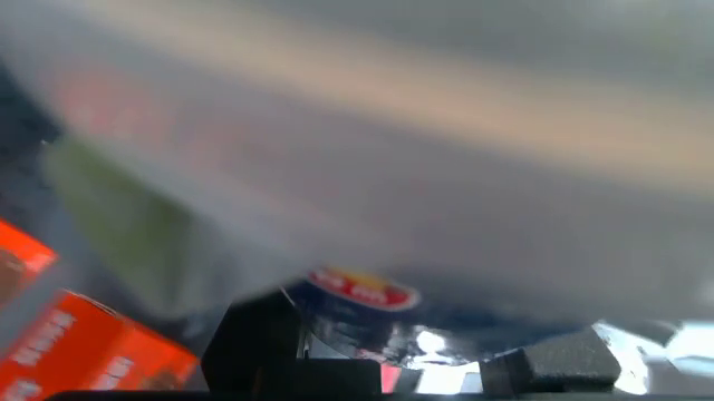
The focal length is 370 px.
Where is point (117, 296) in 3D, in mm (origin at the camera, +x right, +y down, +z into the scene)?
(-173, 67, 260)

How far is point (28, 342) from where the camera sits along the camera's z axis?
0.509 feet

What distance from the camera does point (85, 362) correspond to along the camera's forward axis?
0.502 feet

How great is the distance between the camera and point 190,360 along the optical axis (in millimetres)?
239

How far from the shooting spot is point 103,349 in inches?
6.15

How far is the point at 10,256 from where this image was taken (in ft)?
0.81

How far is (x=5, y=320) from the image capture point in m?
0.24

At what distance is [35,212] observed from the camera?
282mm

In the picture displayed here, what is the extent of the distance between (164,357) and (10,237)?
0.15m

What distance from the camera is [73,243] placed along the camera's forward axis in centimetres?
27.4

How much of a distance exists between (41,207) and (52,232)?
2.6 cm

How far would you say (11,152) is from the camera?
10.09 inches

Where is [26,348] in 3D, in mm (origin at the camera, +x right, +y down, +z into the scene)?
(-141, 61, 153)

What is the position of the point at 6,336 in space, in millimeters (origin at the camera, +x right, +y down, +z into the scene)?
(-232, 87, 237)
